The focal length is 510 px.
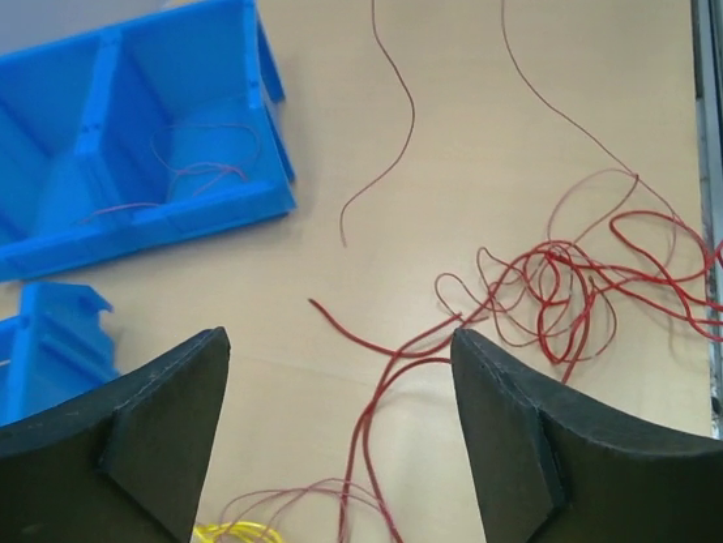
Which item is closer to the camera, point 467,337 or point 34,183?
point 467,337

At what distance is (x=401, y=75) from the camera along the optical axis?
1.909 ft

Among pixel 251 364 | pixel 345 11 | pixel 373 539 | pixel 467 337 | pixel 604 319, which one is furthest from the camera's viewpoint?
pixel 345 11

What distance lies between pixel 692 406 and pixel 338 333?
0.817ft

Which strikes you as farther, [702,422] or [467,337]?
[702,422]

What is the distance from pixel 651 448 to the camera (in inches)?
2.43

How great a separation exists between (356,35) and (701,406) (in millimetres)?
545

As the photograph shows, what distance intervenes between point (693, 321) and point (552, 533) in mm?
354

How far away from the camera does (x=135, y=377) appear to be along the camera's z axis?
103 mm

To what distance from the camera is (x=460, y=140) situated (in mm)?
505

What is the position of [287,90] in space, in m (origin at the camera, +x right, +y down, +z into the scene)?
(-0.087, -0.212, 0.602)

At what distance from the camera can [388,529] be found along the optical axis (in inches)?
12.56

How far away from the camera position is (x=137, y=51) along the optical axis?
0.539m

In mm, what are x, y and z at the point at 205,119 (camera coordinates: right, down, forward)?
(-180, -176, 591)

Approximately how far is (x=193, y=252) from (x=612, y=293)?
1.195 ft

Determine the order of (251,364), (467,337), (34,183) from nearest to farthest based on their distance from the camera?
(467,337)
(251,364)
(34,183)

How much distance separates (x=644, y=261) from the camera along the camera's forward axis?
1.294 feet

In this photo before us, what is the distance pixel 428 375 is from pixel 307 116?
33.4 cm

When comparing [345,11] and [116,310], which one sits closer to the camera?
[116,310]

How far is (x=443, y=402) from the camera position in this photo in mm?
359

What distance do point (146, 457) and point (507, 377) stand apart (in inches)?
2.74

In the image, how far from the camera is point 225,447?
368mm

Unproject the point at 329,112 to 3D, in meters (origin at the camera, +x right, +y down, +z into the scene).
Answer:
(-0.035, -0.175, 0.567)
